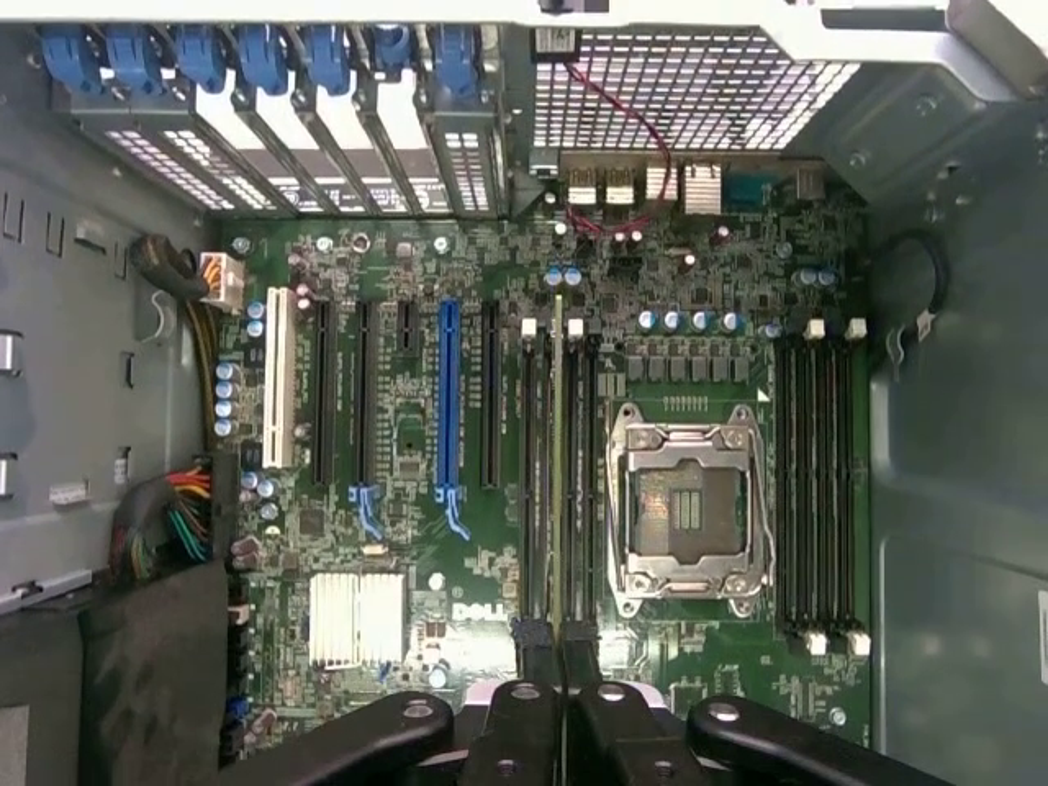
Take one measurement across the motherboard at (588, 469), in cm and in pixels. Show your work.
Actual size ≈ 30.5 cm
Endpoints: (243, 474), (867, 465)
Size in the image = sqrt((867 - 243)^2 + (474 - 465)^2) = 624 px
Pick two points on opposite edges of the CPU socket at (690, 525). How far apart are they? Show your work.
Actual size ≈ 8.3 cm
Endpoints: (690, 424), (690, 598)
Size in the image = 598 - 424 = 174 px
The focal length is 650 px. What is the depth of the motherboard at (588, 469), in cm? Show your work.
Depth = focal length * actual size / size in the image = 650 * 30.5 / 624 = 31.8 cm
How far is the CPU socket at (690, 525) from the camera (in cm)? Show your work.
Depth = focal length * actual size / size in the image = 650 * 8.3 / 174 = 31.0 cm
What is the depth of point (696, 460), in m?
0.311
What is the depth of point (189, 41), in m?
0.196
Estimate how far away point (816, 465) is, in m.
0.314
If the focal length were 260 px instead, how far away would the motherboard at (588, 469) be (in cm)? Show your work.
Depth = focal length * actual size / size in the image = 260 * 30.5 / 624 = 12.7 cm
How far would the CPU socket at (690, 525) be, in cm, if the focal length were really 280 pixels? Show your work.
Depth = focal length * actual size / size in the image = 280 * 8.3 / 174 = 13.4 cm
